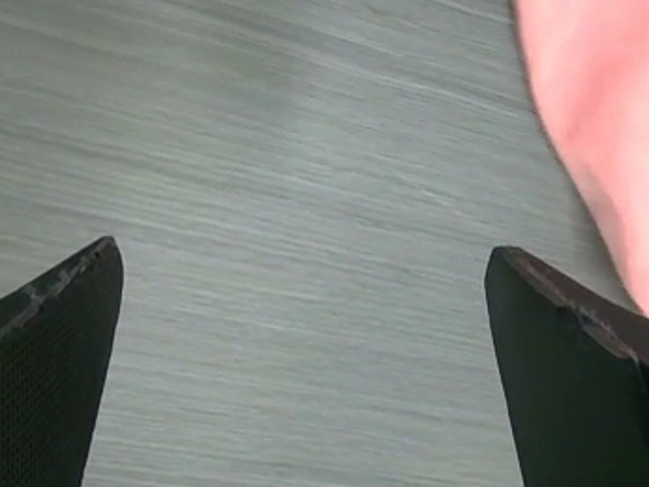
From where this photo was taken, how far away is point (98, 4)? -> Estimated at 26.5 cm.
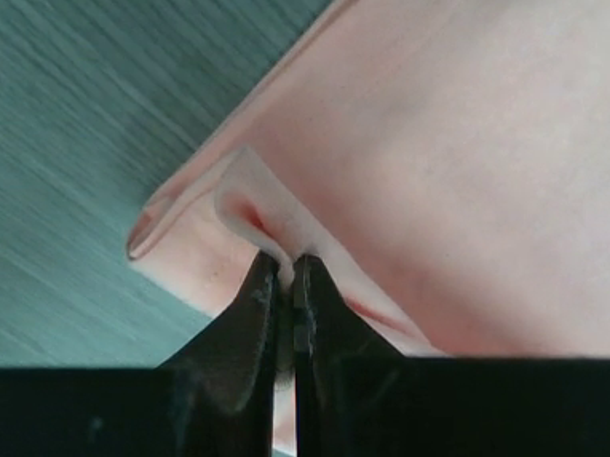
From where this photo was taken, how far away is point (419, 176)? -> Estimated at 20.1 cm.
